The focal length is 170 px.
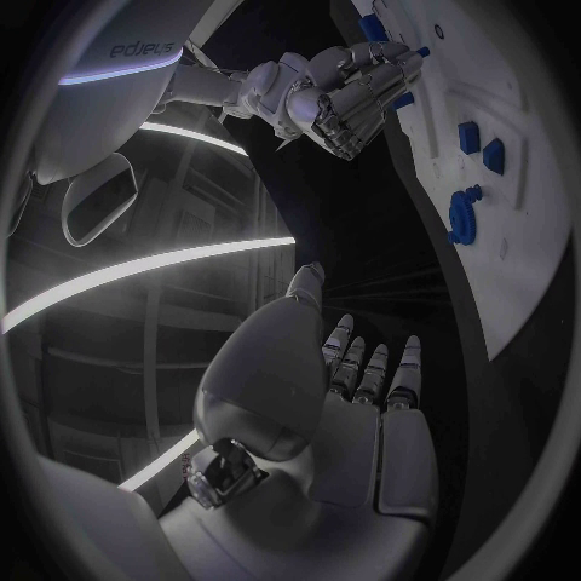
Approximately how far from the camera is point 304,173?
1.250 metres

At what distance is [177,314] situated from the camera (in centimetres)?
166.1

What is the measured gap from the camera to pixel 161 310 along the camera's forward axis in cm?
157.3

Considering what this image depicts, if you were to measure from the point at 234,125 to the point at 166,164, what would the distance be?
6.060 ft

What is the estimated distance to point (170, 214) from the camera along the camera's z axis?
188.6cm

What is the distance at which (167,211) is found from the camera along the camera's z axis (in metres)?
1.859

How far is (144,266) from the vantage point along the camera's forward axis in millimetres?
1082

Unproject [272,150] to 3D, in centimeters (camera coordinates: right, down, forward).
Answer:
(-17.5, -98.0, 123.9)

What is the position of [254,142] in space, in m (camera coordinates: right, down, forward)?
(-0.347, -1.083, 1.248)

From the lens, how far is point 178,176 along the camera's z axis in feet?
6.357

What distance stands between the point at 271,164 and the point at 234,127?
47.8cm

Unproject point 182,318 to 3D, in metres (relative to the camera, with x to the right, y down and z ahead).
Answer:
(-1.309, 0.261, 1.689)

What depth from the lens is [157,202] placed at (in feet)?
6.412

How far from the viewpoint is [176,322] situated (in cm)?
164.3
